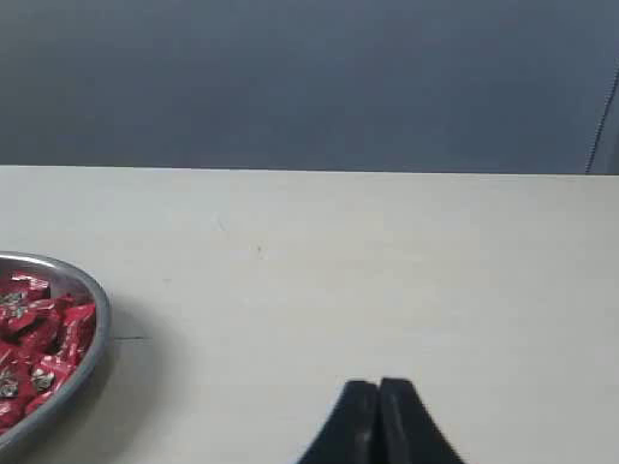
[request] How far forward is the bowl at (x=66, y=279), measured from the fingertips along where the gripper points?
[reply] 29.1 cm.
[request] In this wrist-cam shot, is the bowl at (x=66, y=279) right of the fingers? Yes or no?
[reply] No.
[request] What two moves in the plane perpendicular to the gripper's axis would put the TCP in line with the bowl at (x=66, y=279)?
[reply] 21.8 cm left, then 8.5 cm down.
